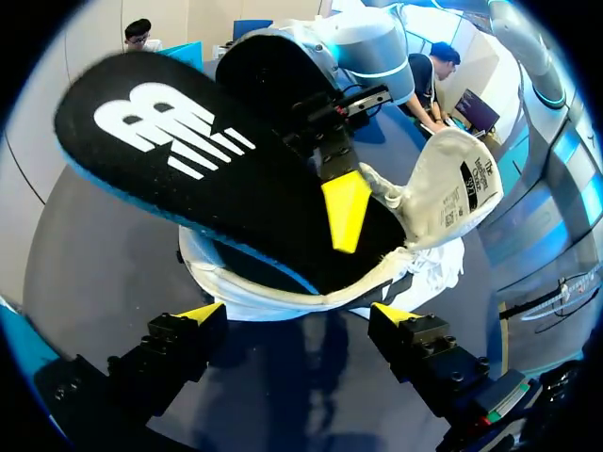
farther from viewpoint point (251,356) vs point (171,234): Point (171,234).
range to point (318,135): 12 centimetres.
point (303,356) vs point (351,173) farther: Point (303,356).
